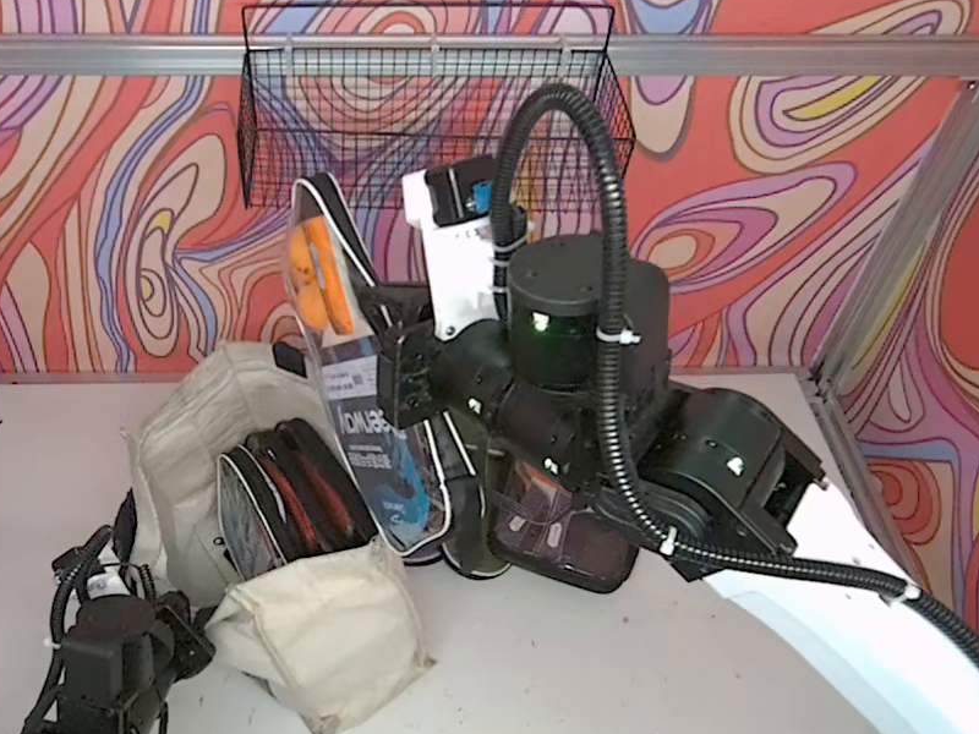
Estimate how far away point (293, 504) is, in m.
0.909
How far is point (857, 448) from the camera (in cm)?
121.3
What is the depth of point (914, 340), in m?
1.086
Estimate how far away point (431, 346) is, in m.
0.499
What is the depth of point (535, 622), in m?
0.996
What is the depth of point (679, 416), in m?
0.442
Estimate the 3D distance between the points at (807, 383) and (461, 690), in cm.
69.2
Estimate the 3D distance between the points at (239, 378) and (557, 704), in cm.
46.9
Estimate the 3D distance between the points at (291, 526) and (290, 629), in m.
0.133
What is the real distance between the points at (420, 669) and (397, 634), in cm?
9.7
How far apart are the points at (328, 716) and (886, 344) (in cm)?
85.2
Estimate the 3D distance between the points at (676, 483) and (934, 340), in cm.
84.8
